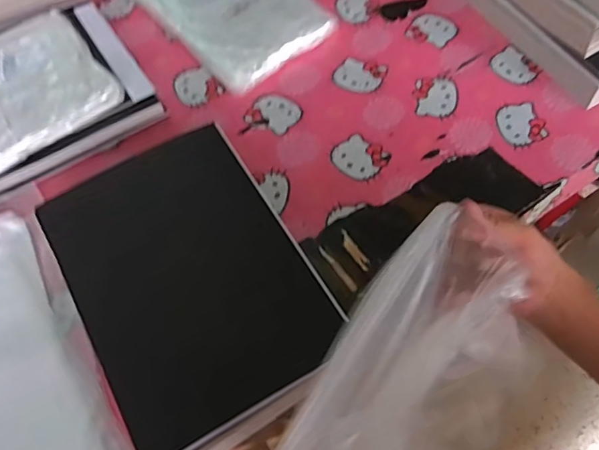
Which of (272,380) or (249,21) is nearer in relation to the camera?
(272,380)

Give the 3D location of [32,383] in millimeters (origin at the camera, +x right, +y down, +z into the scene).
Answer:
(-317, 196, 624)

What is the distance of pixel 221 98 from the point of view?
0.852m

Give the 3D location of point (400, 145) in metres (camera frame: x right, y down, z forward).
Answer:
(0.160, -0.119, 0.754)

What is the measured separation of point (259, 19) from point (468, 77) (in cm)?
36.3

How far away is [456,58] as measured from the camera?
0.835 metres

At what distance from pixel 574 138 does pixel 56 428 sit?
804 mm

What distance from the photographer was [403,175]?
727 mm

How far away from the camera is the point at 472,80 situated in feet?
2.648

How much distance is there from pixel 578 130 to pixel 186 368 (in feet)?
2.177

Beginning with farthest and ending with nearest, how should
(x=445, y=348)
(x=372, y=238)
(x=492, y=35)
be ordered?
(x=492, y=35), (x=372, y=238), (x=445, y=348)

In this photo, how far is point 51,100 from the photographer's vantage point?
80.9 cm

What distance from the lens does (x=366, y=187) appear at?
2.372 ft

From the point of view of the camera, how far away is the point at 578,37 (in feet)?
2.361

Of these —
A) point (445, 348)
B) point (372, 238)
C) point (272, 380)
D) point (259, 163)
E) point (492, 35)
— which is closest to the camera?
point (445, 348)

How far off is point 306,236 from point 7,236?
0.408 m

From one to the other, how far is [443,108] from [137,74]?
0.489 meters

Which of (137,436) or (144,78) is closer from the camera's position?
(137,436)

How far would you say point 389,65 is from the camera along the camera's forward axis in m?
0.849

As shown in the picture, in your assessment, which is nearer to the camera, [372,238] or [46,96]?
[372,238]

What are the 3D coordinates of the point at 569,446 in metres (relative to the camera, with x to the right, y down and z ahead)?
(0.793, 0.649, 1.258)

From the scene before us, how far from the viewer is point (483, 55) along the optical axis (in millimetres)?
831

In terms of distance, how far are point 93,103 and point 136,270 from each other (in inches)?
12.58
